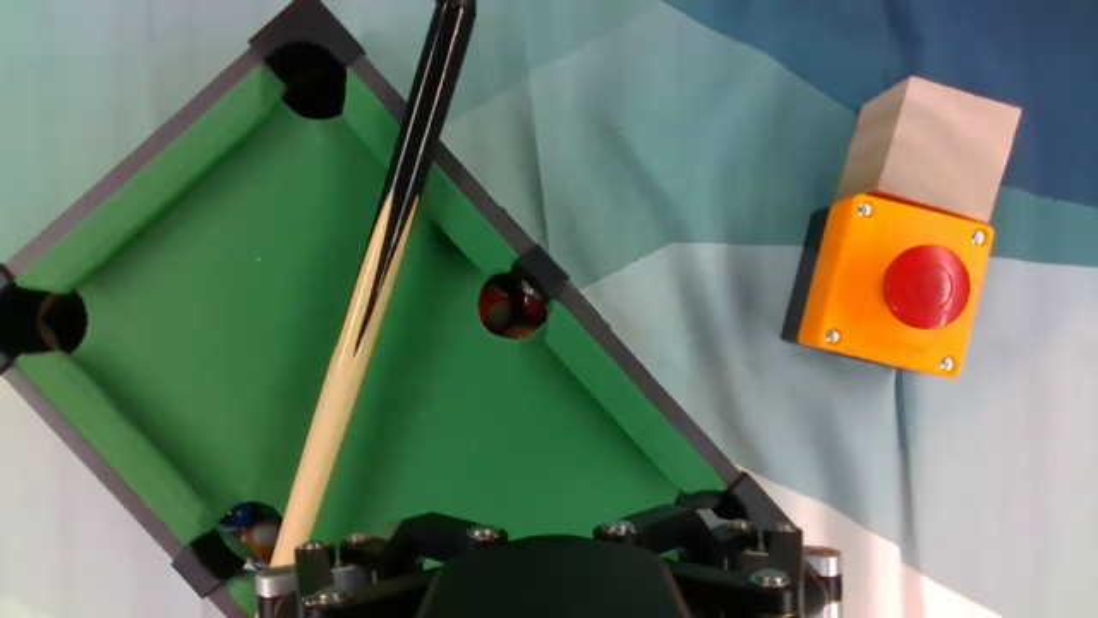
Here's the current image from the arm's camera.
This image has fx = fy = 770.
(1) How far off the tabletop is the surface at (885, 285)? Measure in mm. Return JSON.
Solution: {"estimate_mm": 77}
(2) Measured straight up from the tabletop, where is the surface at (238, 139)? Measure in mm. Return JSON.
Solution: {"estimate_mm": 68}
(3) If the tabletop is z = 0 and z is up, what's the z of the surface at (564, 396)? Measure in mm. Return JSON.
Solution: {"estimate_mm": 50}
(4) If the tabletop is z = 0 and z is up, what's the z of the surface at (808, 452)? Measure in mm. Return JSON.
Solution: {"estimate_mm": 0}
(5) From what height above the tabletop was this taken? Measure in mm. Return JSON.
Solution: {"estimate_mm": 444}
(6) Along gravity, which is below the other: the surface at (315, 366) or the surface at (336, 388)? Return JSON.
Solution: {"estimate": "surface at (315, 366)"}
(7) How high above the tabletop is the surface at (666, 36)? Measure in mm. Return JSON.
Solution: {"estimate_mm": 0}
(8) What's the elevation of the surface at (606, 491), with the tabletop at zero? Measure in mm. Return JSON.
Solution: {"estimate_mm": 50}
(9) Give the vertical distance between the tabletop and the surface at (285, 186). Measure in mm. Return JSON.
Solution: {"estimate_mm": 55}
